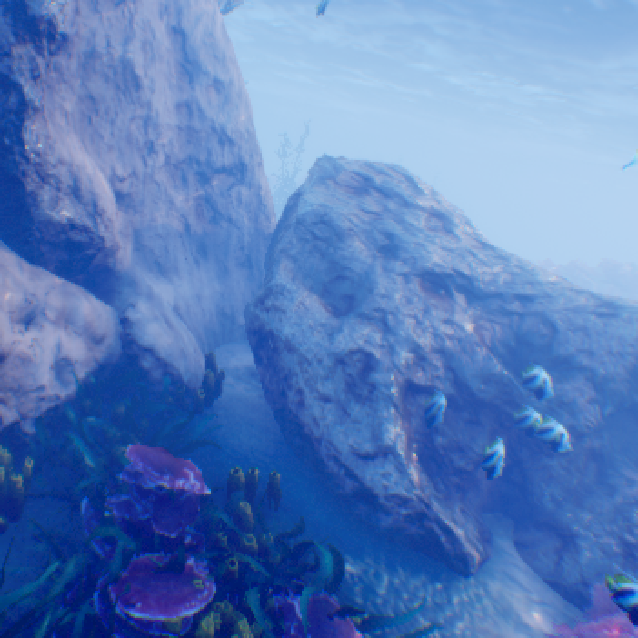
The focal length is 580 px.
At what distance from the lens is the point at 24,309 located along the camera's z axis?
281 inches

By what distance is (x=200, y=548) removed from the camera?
6.16 metres

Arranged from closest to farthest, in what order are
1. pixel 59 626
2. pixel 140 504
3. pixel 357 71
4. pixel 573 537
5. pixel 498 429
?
pixel 59 626, pixel 140 504, pixel 573 537, pixel 498 429, pixel 357 71

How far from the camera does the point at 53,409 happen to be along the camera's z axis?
718cm

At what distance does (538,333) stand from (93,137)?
320 inches

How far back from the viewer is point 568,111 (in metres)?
37.1

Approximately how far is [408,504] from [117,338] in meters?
4.40

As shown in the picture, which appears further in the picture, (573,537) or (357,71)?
(357,71)

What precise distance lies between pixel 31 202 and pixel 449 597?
688 cm

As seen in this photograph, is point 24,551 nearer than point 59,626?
No

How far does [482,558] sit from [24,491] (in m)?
5.66

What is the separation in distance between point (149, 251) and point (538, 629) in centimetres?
763

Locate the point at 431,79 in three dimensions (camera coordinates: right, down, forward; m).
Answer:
(7.22, -15.77, 37.12)

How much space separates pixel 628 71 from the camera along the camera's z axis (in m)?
25.8

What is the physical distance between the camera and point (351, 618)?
19.2 ft

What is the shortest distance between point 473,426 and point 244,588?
15.2ft

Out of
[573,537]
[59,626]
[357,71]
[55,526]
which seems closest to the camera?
[59,626]

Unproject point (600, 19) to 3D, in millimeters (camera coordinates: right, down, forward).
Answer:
(9768, -10598, 20337)

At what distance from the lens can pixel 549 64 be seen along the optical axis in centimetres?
2747

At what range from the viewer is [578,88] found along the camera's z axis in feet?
100

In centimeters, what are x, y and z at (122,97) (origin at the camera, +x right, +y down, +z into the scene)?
(-340, -384, 928)

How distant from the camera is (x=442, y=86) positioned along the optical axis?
38.6 metres

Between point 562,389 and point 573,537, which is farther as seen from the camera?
point 562,389
